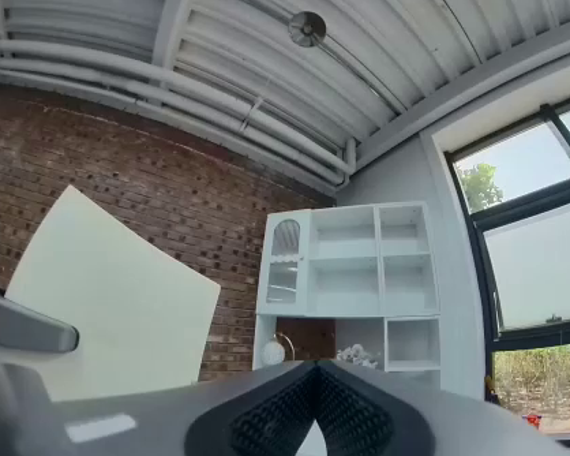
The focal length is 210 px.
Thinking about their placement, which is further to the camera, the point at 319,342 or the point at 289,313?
the point at 319,342

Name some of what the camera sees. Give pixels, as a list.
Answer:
- panel [104,307]

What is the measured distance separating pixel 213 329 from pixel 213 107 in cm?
154.9

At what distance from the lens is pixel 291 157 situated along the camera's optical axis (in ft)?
5.450

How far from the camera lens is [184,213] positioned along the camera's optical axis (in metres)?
1.325

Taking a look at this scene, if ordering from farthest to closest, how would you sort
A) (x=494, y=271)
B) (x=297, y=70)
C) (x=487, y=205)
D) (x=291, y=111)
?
(x=291, y=111) > (x=297, y=70) > (x=487, y=205) > (x=494, y=271)

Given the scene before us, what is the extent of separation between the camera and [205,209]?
4.617ft

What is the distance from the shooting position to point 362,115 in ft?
5.392

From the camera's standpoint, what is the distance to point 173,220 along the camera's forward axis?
4.178 feet

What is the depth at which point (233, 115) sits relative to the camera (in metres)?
1.507

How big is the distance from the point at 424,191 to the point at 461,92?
2.697ft

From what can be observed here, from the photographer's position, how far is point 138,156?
1285 mm

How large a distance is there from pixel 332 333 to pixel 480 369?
1121 mm

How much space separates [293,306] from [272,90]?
1637 mm

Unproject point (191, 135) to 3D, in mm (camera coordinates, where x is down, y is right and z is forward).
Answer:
(-729, -740, 1552)

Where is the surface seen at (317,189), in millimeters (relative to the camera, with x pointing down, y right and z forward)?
(-396, 315, 2055)

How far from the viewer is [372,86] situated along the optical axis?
1.392 metres

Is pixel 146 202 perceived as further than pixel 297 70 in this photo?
No
